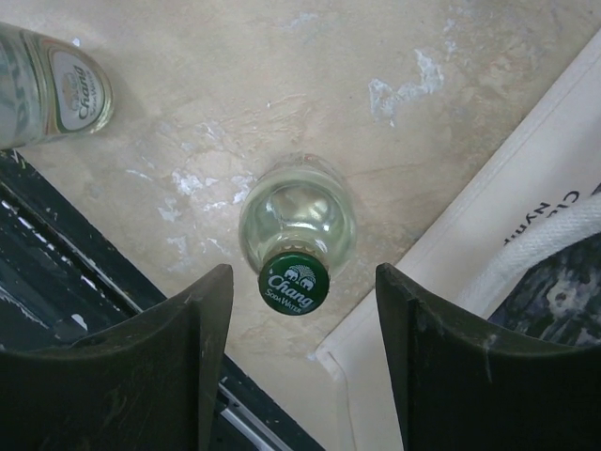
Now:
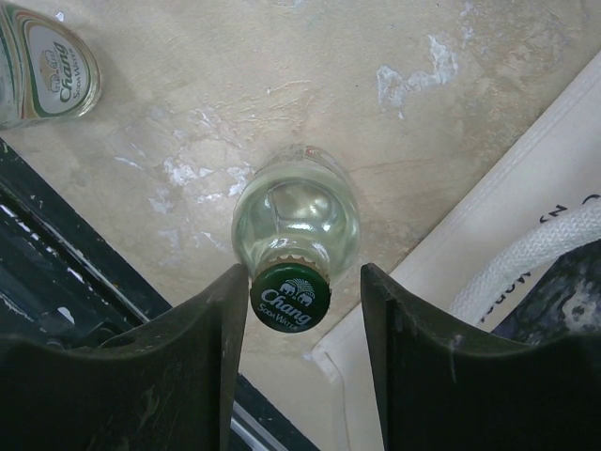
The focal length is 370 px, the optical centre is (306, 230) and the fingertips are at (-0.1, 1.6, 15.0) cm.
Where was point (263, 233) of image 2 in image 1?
[267, 230]
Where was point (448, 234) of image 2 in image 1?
[441, 234]
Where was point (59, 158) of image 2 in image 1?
[74, 172]
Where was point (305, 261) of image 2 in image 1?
[306, 250]
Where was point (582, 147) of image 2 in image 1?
[563, 149]
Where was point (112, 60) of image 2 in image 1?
[123, 80]
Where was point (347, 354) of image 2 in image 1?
[350, 353]
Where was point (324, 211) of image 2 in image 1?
[323, 213]
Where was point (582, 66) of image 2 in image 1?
[558, 74]
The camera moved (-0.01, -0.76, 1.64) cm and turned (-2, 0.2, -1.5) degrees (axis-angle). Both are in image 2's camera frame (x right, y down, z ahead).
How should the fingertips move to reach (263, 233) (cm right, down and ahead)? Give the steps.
In image 1: (267, 230)
Lens distortion: small
Without the rotation = (267, 230) rotated by (2, -0.2, 1.5) degrees = (266, 216)
Parallax in y = 216 − 233 = -17 px
Pixels from centre = 216 − 230 = -14 px
Depth = (focal length × move down − pixels from centre × move ahead) / parallax = (370 × (-0.76) − (-14) × 1.64) / (-17) = (-281.2 − (-22.96)) / (-17) = -258.24 / (-17) = 15.2 cm
Right of the camera = (x − centre x) × depth / focal length = (263 − 306) × 15.2 / 370 = -1.8 cm
Down from the camera = (y − centre y) × depth / focal length = (233 − 230) × 15.2 / 370 = 0.1 cm
Offset = (right, down, depth) − fingertips = (-1.8, 0.1, 15.2) − (-0.1, 1.6, 15.0) = (-1.7, -1.5, 0.2) cm
Between the fingers? maybe
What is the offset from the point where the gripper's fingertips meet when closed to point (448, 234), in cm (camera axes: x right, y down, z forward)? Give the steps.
In image 1: (441, 234)
Lens distortion: small
Without the rotation = (441, 234) rotated by (2, -0.2, 1.5) degrees = (440, 225)
Parallax in y = 225 − 234 = -9 px, too small to triangulate
Estimated depth ≈ 28.7 cm
Right of the camera = (x − centre x) × depth / focal length = (448 − 306) × 28.7 / 370 = 11.0 cm
Down from the camera = (y − centre y) × depth / focal length = (234 − 230) × 28.7 / 370 = 0.3 cm
Offset = (right, down, depth) − fingertips = (11.0, 0.3, 28.7) − (-0.1, 1.6, 15.0) = (11.1, -1.3, 13.7) cm
Between the fingers? no
